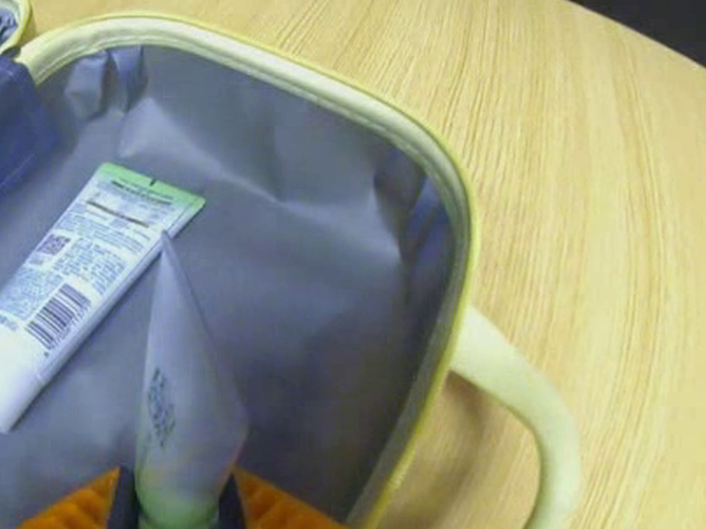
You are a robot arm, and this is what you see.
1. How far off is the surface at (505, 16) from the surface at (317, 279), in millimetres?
They're about 346 mm apart.
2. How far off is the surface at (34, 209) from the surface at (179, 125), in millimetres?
They're about 92 mm apart.
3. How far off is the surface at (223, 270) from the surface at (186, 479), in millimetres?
They're about 146 mm apart.
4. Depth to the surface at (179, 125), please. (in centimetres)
That's 28.0 cm.
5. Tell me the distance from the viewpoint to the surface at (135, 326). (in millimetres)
Estimated at 226 mm.
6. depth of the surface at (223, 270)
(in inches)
The camera is 10.0 in from the surface at (223, 270).
